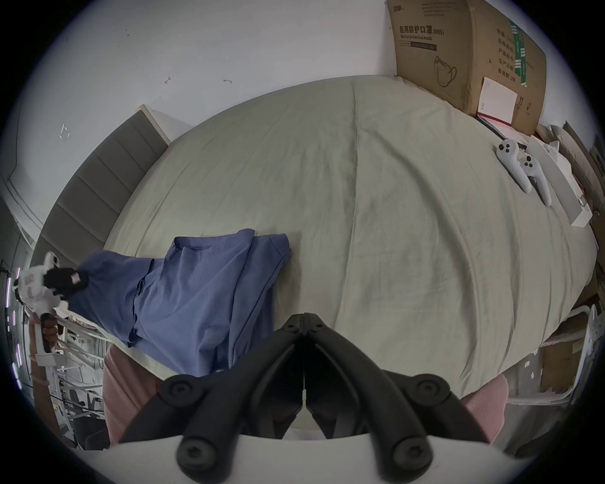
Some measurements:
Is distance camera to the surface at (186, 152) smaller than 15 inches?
No.
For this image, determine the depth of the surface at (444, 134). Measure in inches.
About 10.0 inches.
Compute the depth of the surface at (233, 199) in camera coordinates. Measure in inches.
About 11.2 inches.
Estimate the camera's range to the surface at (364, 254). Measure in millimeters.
About 182 millimeters.
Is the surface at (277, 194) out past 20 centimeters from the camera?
Yes.
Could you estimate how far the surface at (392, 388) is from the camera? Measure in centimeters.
About 4.3 centimeters.
